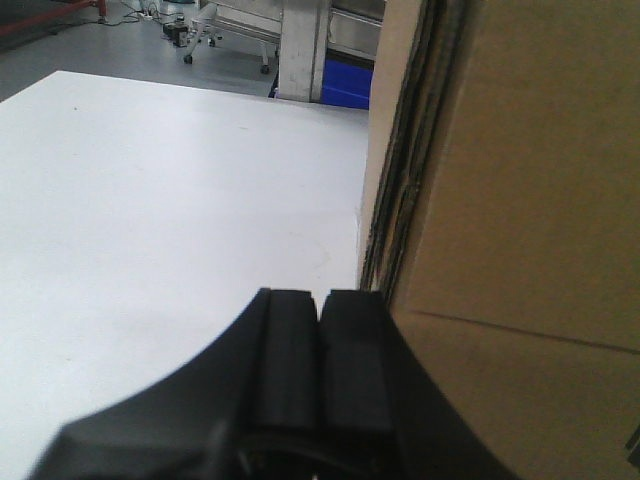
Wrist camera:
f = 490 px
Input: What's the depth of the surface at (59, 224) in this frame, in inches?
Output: 16.3 inches
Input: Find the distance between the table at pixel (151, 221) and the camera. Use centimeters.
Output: 43.2 centimeters
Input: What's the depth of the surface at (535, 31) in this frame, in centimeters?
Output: 12.3 centimeters
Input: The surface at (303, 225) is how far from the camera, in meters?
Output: 0.452 meters
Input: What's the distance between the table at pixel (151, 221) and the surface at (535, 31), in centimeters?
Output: 36.8 centimeters
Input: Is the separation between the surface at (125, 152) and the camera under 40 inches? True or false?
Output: true
